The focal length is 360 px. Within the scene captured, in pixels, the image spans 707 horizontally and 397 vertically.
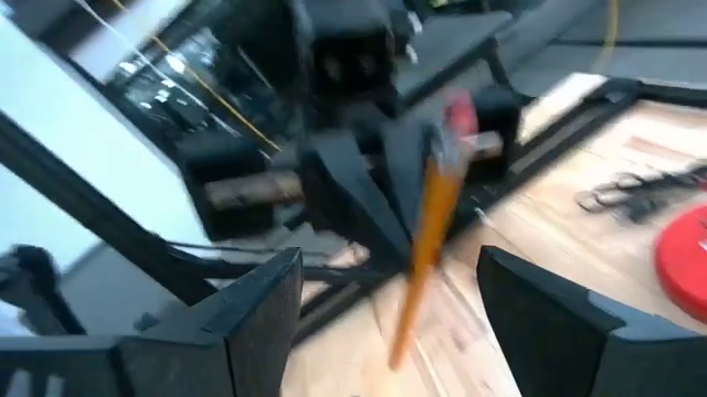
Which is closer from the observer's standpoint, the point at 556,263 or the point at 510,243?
the point at 556,263

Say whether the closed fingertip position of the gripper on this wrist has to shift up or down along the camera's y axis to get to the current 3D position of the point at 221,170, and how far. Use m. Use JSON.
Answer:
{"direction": "up", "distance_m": 0.033}

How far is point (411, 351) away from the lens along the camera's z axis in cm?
47.0

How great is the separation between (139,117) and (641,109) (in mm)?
3485

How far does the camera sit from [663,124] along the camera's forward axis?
501 millimetres

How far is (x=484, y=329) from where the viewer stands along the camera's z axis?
1.418 ft

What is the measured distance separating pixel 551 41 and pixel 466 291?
3.090 meters

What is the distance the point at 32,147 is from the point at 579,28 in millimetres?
3383

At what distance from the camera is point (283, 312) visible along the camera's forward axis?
0.087 m

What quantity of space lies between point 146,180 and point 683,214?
352.2cm

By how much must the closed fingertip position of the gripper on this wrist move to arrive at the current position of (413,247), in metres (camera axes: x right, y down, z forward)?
(0.012, 0.002, 0.041)

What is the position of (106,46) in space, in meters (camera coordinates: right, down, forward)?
(-1.980, -1.189, 2.774)

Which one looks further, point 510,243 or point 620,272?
point 510,243

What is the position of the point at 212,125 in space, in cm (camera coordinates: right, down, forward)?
(-134.3, -67.3, 326.4)

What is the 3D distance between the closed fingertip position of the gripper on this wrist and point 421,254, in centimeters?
4.0

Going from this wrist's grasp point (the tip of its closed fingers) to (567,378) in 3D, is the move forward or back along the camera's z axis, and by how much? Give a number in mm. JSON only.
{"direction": "back", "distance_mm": 42}

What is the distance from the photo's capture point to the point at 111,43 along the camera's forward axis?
276.7 centimetres

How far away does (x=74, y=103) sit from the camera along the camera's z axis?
9.215 feet

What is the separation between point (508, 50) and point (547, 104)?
294.5cm

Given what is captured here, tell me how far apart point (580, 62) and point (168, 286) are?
276.3cm

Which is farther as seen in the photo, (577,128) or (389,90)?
(577,128)

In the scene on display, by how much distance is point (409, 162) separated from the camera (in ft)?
0.561

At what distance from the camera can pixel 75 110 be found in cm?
280.9

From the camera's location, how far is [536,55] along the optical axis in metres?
2.838

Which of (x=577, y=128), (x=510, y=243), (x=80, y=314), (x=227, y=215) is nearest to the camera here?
(x=227, y=215)

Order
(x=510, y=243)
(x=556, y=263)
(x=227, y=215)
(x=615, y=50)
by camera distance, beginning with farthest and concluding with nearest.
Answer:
(x=615, y=50) > (x=510, y=243) > (x=556, y=263) > (x=227, y=215)

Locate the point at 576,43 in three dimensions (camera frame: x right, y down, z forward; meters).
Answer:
(1.575, -1.132, 2.588)
